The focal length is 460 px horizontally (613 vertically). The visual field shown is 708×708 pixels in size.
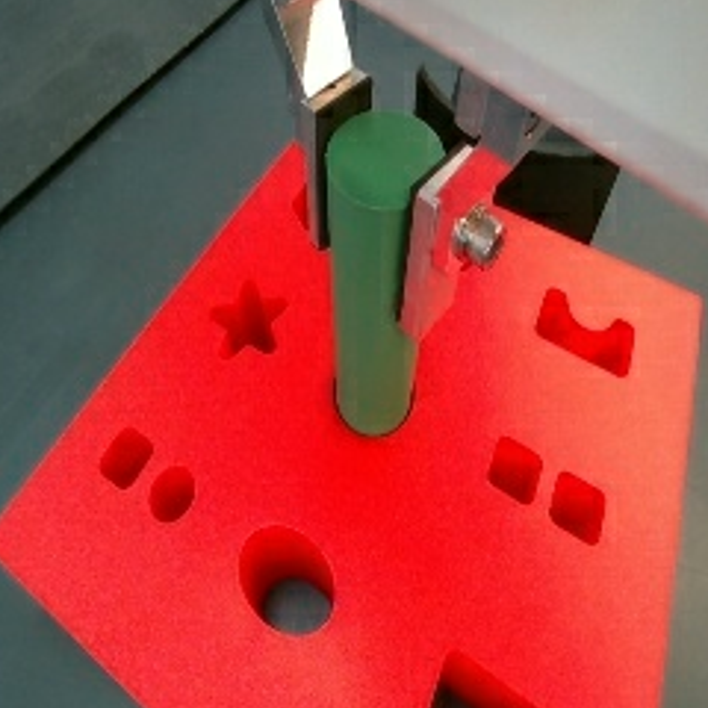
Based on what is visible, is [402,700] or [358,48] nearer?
[402,700]

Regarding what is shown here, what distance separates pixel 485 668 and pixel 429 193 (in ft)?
0.381

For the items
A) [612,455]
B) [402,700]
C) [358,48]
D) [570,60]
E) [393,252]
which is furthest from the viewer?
[358,48]

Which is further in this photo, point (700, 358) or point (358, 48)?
point (358, 48)

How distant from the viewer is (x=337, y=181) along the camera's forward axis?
121 mm

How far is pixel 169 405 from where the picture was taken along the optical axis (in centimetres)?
19.6

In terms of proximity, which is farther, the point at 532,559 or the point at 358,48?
the point at 358,48

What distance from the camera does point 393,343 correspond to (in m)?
0.152

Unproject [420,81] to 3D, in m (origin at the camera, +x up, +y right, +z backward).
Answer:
(0.121, 0.039, -0.272)

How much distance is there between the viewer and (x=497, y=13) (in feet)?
0.227

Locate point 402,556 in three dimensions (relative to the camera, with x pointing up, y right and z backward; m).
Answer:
(-0.055, 0.018, -0.167)

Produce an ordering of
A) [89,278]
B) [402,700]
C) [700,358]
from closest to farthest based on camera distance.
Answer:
[402,700]
[700,358]
[89,278]

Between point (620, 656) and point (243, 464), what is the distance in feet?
0.466

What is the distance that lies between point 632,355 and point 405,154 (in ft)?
0.464

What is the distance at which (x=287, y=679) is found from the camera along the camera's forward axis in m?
0.149

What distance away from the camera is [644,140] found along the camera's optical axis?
0.062 meters

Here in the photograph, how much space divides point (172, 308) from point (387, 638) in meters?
0.148

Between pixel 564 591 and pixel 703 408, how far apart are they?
0.152 metres

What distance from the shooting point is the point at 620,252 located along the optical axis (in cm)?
30.4

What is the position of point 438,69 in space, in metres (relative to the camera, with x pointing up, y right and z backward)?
(0.187, 0.074, -0.405)

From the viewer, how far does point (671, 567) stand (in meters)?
0.164

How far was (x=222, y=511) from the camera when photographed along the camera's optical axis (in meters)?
0.175

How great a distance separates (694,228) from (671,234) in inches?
0.71
